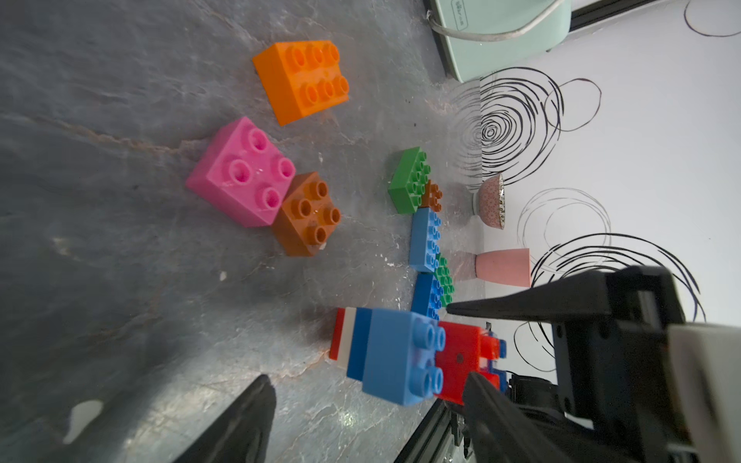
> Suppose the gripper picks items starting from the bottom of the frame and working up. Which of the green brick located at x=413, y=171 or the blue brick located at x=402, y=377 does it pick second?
The green brick
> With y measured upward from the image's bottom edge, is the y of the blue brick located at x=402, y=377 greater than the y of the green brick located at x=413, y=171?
No
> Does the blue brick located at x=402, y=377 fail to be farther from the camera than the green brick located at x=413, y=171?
Yes
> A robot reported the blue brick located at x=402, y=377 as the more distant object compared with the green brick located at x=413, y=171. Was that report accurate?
No
